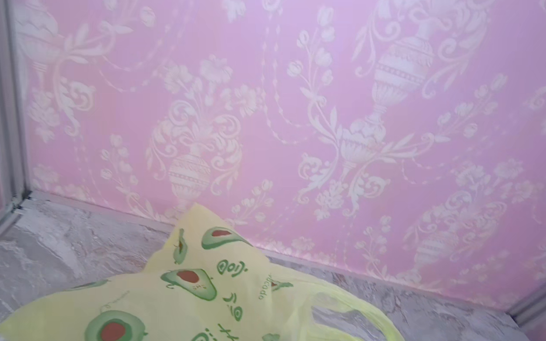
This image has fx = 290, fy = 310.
Estimate how far from the lens the spot at (48,116) is.
A. 209.3 cm B. 47.0 cm C. 22.3 cm D. 99.2 cm

B

Need to know the nearer one: the spot at (65,271) or the spot at (466,65).
A. the spot at (65,271) B. the spot at (466,65)

A

Tell me how far into the scene the spot at (396,178) sits, measured from the camera.
A. 60.8 cm B. 28.2 cm

A

I want to know how far the spot at (415,38) is from the camera.
A. 34.6 cm B. 49.2 cm

B

